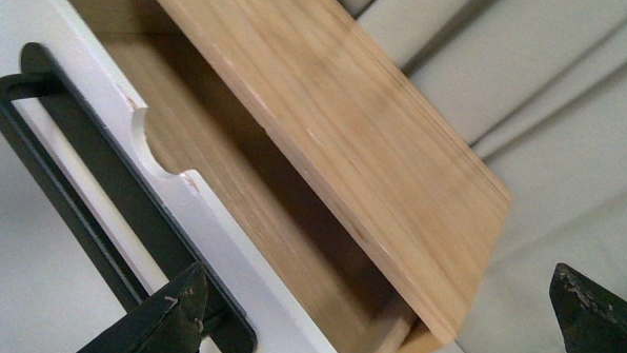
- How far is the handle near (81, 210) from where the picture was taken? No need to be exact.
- 19 cm
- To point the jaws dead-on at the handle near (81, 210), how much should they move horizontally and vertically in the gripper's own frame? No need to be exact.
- left 13 cm, down 4 cm
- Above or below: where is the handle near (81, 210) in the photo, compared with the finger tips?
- above
